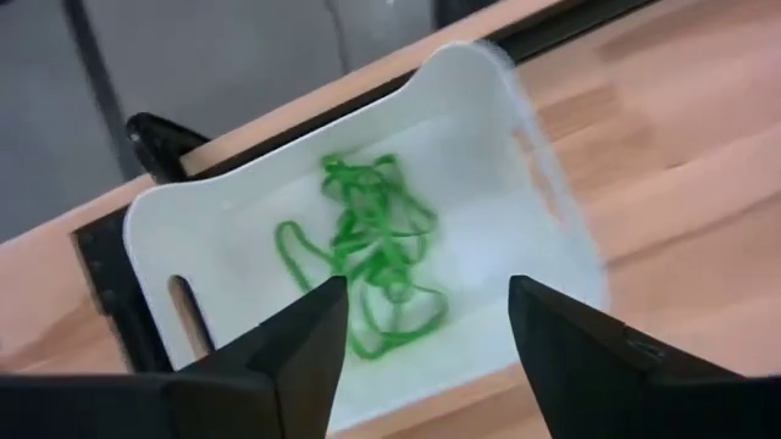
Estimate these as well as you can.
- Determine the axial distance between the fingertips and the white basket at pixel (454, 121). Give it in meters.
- 0.162 metres
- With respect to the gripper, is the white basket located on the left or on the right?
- right
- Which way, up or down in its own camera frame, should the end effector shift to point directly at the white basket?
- up
